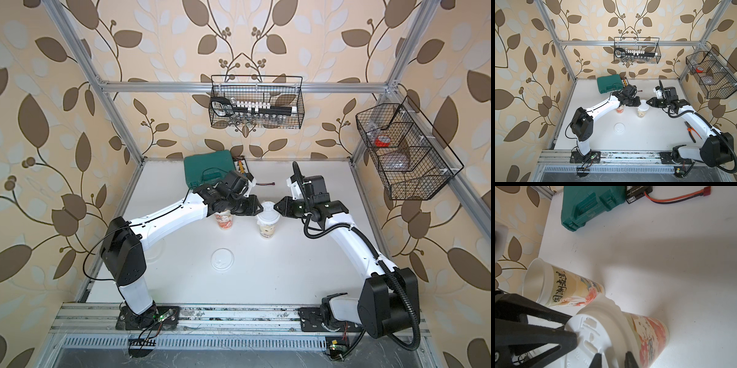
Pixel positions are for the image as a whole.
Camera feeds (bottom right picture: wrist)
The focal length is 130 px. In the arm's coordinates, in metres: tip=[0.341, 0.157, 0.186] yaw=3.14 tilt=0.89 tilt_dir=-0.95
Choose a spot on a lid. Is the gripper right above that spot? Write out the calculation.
Lid: pixel (583, 354)
Spot straight below the gripper: (617, 358)
Offset right in the image ≈ -0.040 m
Offset up in the image ≈ -0.003 m
Image right, in the arm's axes = (cos(yaw), sin(yaw)) = (cos(3.14), sin(3.14)) = (-1.000, 0.002)
Image up, in the arm's axes = (-sin(yaw), cos(yaw)) = (-0.002, -1.000)
Move = offset right × image right + offset up × image up = -0.040 × (-1.000, 0.002) + (-0.003) × (-0.002, -1.000) = (0.040, 0.003) m
Target = tip + move = (0.341, 0.157) + (0.040, 0.003) = (0.381, 0.160) m
Length of the move = √(0.040² + 0.003²) = 0.040 m
Lined up (within 0.02 m)? 0.040 ≥ 0.02, so no
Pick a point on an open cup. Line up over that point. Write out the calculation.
Open cup: pixel (568, 288)
Spot straight below the gripper: (617, 358)
Offset right in the image ≈ -0.151 m
Offset up in the image ≈ 0.080 m
Image right, in the arm's axes = (cos(yaw), sin(yaw)) = (cos(3.14), sin(3.14)) = (-1.000, 0.002)
Image up, in the arm's axes = (-sin(yaw), cos(yaw)) = (-0.002, -1.000)
Move = offset right × image right + offset up × image up = -0.151 × (-1.000, 0.002) + 0.080 × (-0.002, -1.000) = (0.151, -0.080) m
Target = tip + move = (0.341, 0.157) + (0.151, -0.080) = (0.492, 0.077) m
Length of the move = √(0.151² + (-0.080)²) = 0.171 m
Lined up to begin with (within 0.02 m)? 0.171 ≥ 0.02, so no
